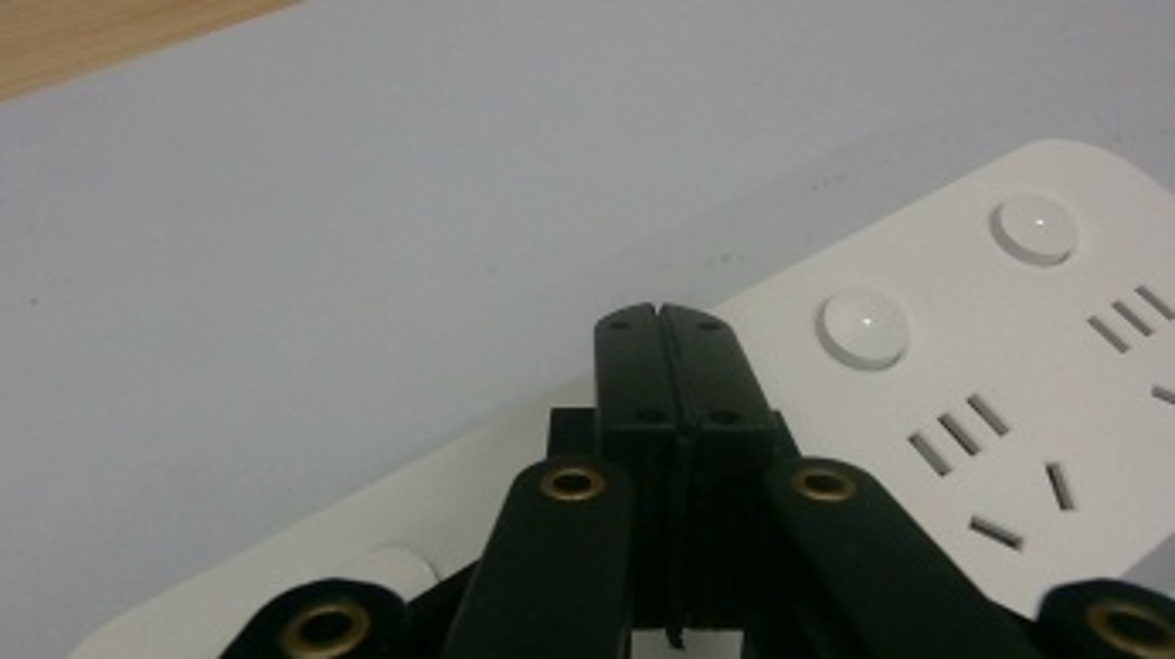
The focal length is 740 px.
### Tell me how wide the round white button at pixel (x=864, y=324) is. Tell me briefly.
0.016 meters, roughly.

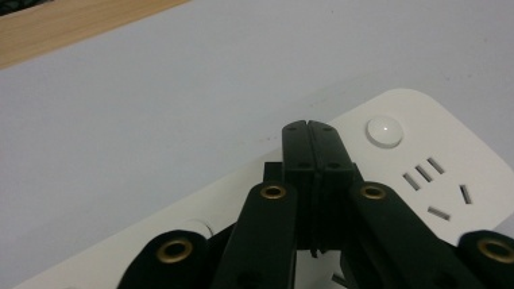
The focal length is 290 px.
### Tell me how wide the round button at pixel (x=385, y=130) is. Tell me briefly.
0.015 meters, roughly.

